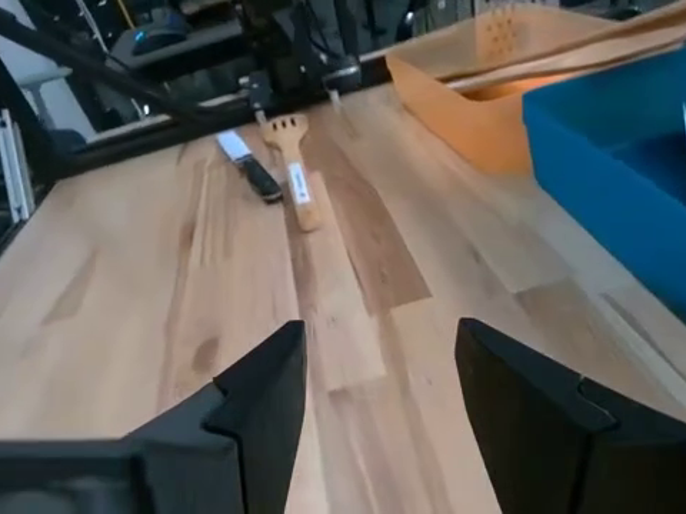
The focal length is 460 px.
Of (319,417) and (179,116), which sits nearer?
(319,417)

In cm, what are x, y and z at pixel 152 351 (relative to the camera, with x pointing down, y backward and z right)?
(6.7, -32.4, -13.4)

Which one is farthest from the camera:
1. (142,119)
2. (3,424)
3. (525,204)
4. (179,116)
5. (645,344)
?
(142,119)

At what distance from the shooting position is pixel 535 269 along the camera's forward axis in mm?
302

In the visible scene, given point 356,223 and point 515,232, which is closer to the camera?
point 515,232

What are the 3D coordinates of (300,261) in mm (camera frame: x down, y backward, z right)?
(4, -369, -33)

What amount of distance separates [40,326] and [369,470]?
31.0 cm

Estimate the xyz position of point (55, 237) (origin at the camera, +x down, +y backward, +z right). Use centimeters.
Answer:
(-2.2, -51.5, -32.1)

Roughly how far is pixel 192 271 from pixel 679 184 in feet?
1.264

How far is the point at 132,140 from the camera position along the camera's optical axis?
674 millimetres

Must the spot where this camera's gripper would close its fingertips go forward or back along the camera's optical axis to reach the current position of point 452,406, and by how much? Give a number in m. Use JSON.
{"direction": "forward", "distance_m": 0.128}

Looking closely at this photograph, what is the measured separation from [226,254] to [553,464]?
0.362 m

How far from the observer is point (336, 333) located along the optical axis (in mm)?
298

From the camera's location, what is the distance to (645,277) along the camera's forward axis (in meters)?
0.266

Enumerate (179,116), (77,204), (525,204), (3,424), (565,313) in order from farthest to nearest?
(179,116)
(77,204)
(525,204)
(3,424)
(565,313)

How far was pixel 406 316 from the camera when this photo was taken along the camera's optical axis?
0.968 feet

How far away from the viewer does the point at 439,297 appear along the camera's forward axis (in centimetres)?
30.1

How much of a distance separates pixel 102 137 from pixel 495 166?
24.63 inches

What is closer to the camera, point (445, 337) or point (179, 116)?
point (445, 337)

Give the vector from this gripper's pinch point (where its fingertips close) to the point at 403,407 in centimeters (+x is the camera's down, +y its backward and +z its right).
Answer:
(6.1, -13.4, 2.1)

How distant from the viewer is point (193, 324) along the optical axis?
338 mm

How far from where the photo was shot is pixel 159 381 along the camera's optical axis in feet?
0.983

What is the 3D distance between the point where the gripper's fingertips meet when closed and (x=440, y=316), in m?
0.187

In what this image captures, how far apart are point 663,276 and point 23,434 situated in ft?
1.280

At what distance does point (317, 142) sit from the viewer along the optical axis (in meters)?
0.559

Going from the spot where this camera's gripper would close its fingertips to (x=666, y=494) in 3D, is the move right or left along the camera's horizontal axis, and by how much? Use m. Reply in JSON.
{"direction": "right", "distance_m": 0.022}

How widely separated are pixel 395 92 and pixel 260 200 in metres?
0.284
